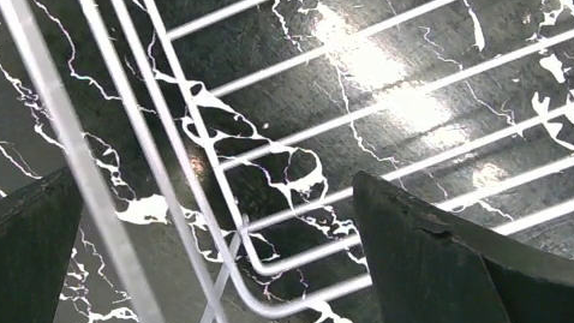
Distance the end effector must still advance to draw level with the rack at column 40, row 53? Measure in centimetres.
~9.0 cm.

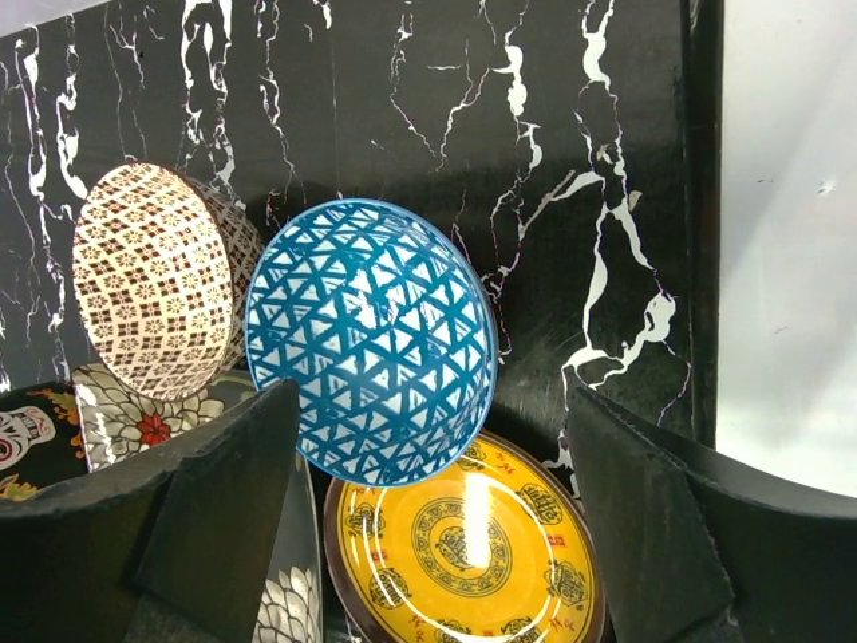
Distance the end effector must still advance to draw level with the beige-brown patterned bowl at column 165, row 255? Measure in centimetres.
~11.2 cm.

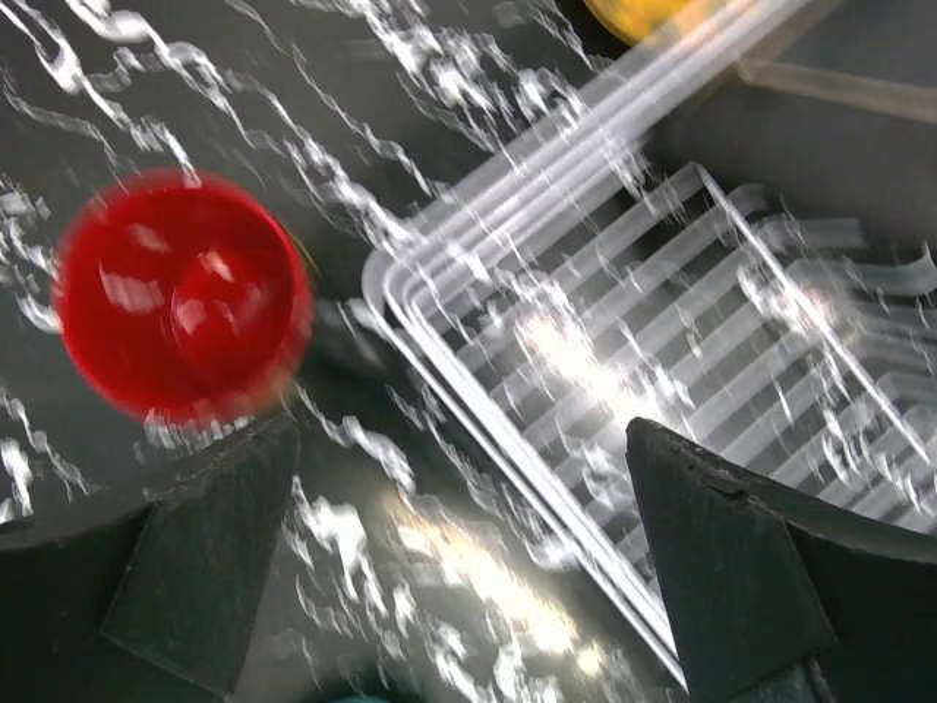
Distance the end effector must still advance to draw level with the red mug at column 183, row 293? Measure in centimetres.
~15.9 cm.

